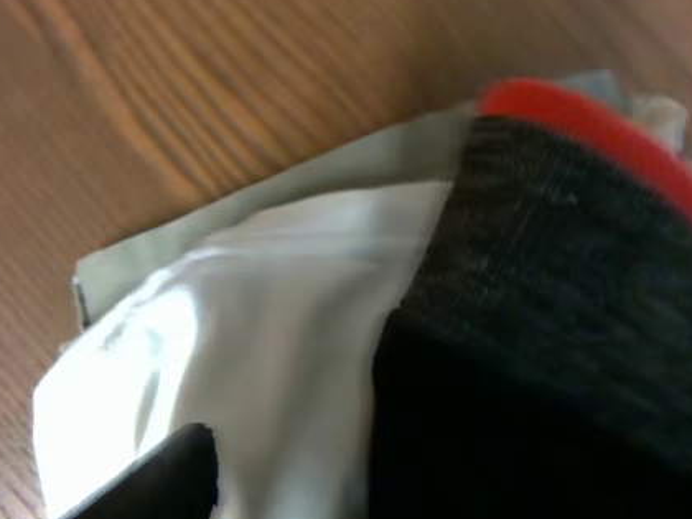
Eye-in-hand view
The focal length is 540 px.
Q1. Depth to pixel (257,243), please. I need it in cm. Say it as you would aloud.
A1. twenty-one centimetres

Q2. how far is it pixel (384,25) to pixel (389,206)
I need it in cm. Say it as you would aloud.
A2. nine centimetres

Q3. Quick one: depth of pixel (384,25)? I need it in cm. Say it as you would aloud.
A3. twenty-four centimetres

Q4. checking depth order, pixel (25,478) or pixel (504,4) nearer the camera?
A4. pixel (25,478)

Q5. Depth of pixel (389,206) from the viewer? I need it in cm. Say it as you would aloud.
A5. twenty-two centimetres

Q6. Say how far pixel (425,149) is from pixel (25,478). I need it in cm. Say it as you would aloud.
A6. twenty centimetres

Q7. Estimate how far from the lens pixel (425,149) is. I need it in cm. Say it as you would aloud.
A7. twenty-three centimetres

Q8. Estimate how far from the lens pixel (402,5) is. I need it in cm. Say it as you would aloud.
A8. twenty-four centimetres

